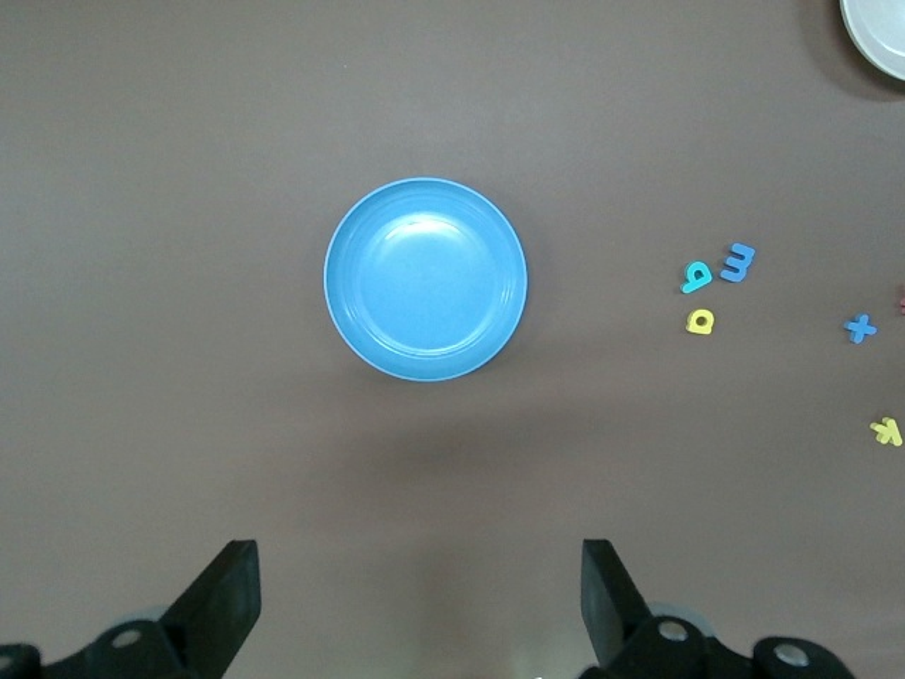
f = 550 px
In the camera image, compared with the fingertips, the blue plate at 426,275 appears higher.
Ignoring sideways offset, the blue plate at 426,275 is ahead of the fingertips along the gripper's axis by 39.1 cm.
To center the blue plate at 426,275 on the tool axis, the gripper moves 2.1 cm left and 9.8 cm up.
